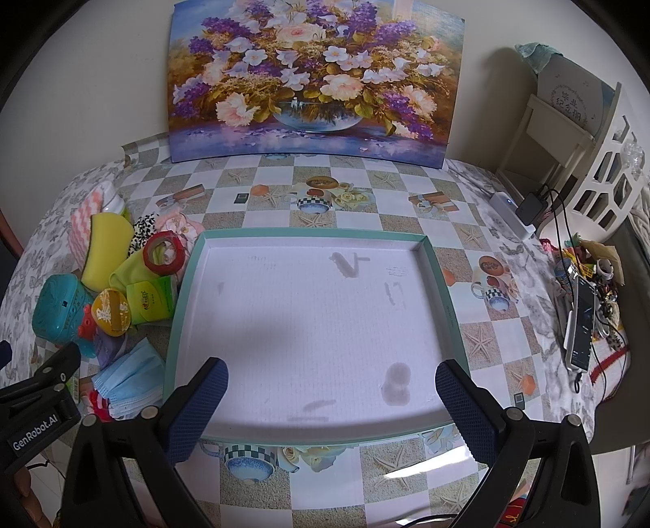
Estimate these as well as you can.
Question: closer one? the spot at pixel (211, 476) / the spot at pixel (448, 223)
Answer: The spot at pixel (211, 476)

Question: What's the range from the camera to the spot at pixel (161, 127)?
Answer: About 42.0 centimetres

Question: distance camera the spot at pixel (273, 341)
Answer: About 24.2 centimetres

